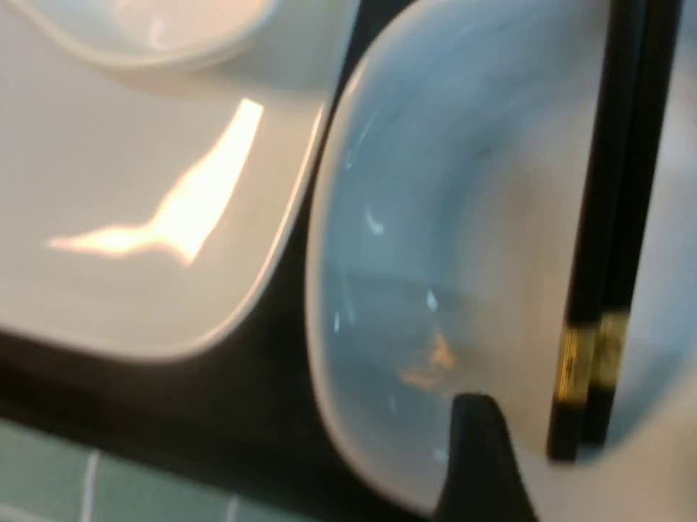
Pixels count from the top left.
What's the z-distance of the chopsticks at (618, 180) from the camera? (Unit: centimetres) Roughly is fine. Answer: Looks like 13 centimetres.
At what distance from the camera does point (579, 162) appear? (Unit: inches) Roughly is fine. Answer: 6 inches.
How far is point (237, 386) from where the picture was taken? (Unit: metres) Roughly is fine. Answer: It's roughly 0.19 metres from the lens.
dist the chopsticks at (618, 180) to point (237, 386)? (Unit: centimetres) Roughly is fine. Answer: Roughly 12 centimetres in a straight line.
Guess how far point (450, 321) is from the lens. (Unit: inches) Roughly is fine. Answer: Looks like 7 inches.
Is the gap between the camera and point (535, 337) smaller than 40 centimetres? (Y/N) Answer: Y
